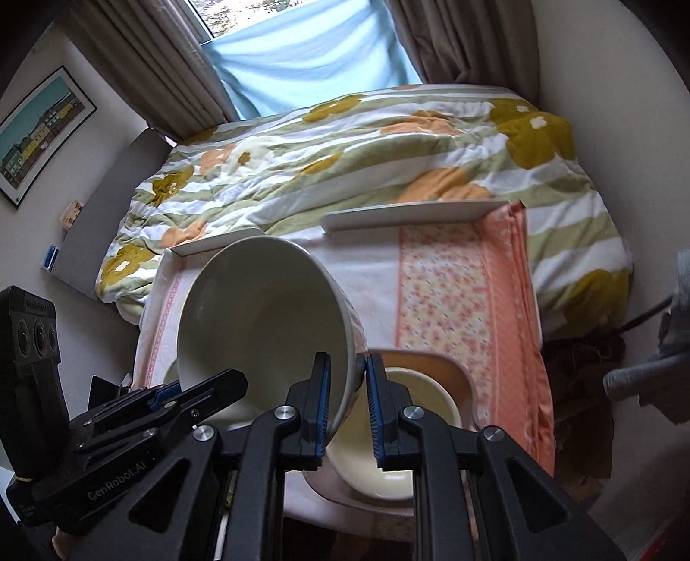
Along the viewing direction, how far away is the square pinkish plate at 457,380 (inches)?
7.9 inches.
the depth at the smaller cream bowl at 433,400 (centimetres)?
18.2 centimetres.
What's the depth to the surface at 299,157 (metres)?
0.847 metres.
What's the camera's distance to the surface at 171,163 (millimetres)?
1134 millimetres.
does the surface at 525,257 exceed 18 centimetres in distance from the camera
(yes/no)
Yes.
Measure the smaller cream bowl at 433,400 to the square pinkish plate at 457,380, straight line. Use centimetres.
3.5 centimetres.
